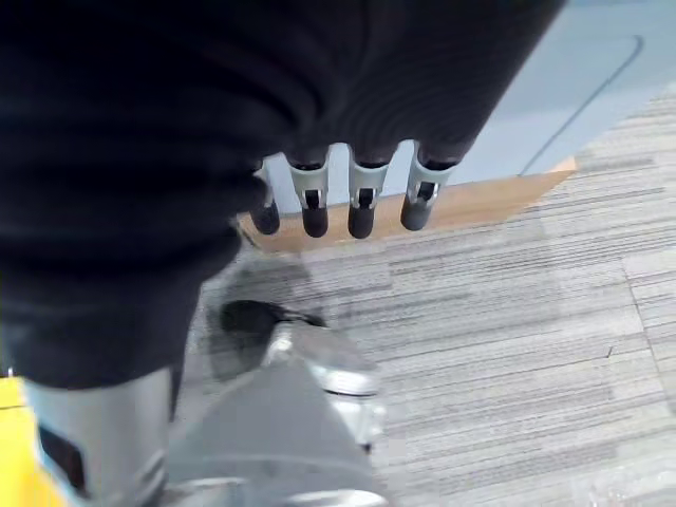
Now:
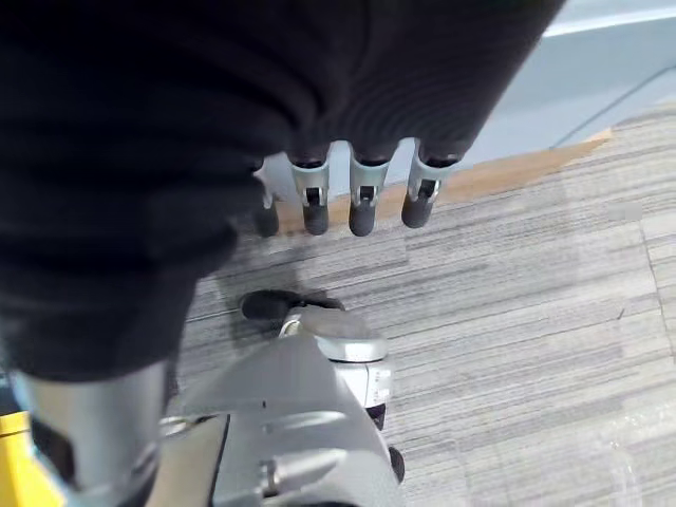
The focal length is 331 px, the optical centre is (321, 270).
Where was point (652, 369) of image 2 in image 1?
[646, 413]
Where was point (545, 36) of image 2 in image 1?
hidden
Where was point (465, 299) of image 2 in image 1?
[448, 327]
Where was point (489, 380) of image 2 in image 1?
[473, 415]
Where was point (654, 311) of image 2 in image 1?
[643, 351]
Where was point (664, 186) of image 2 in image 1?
[644, 228]
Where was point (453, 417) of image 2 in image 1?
[435, 454]
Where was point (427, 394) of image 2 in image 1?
[407, 426]
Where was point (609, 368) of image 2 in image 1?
[601, 409]
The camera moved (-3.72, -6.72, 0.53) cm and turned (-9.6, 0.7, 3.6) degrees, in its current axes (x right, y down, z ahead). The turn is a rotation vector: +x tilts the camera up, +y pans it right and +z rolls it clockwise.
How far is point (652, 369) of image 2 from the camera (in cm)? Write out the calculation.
Match in image 1: (646, 413)
Lens distortion: small
Corrected for the turn = (646, 413) rotated by (9.6, -0.7, -3.6) degrees = (628, 331)
Parallax in y = 331 - 369 = -38 px
Pixels from centre = 331 - 270 = 61 px
Depth = (focal length * move down - pixels from centre * move ahead) / parallax = (331 * (-6.72) - 61 * 0.53) / (-38) = (-2224.32 - 32.33) / (-38) = -2256.65 / (-38) = 59.4 cm
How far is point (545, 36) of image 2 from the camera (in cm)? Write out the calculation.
Match in image 1: hidden, so can't triangulate
Estimated depth ≈ 18.0 cm
